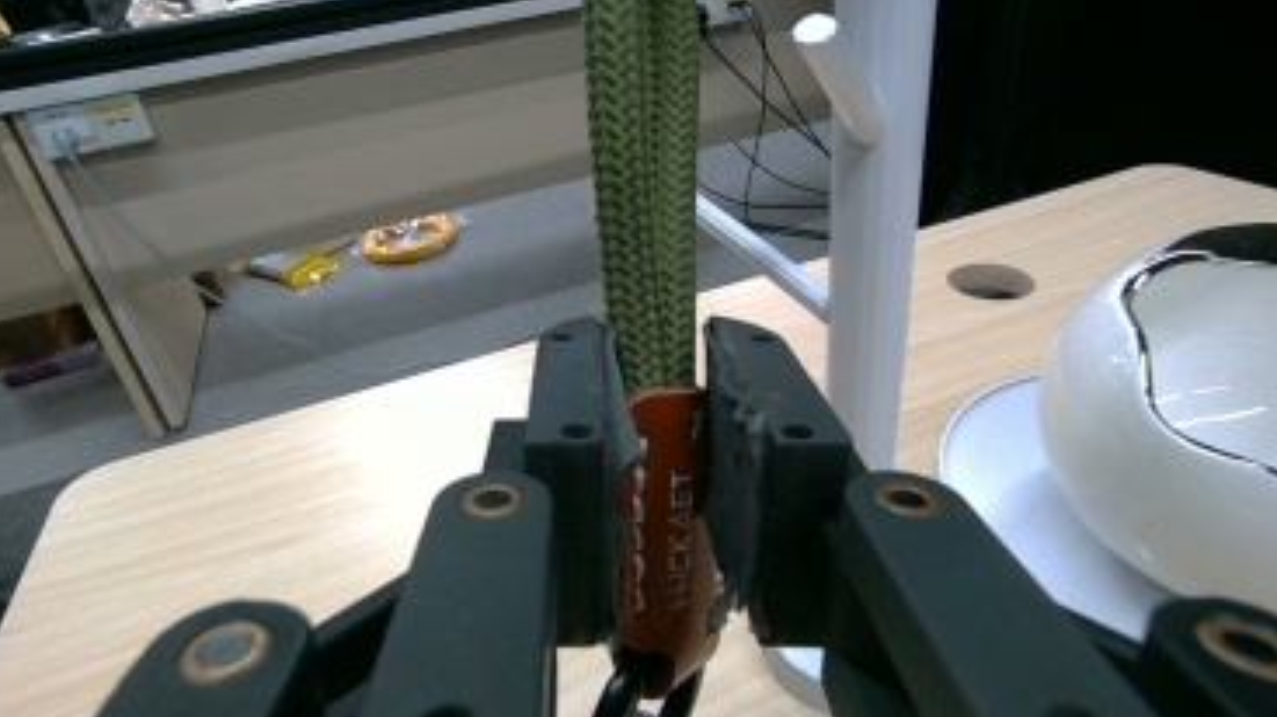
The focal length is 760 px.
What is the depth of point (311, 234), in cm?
148.6
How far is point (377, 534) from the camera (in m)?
0.34
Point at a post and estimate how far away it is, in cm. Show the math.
Position in the image: (885, 172)
Edge pixels: (833, 184), (920, 190)
Size in the image = sqrt((920 - 833)**2 + (190 - 184)**2) = 87 px
Actual size ~ 1.9 cm
Depth = focal length * actual size / size in the image = 760 * 1.9 / 87 = 16.6 cm
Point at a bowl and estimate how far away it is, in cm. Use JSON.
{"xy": [1202, 381], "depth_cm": 27.8}
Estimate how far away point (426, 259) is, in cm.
215.9
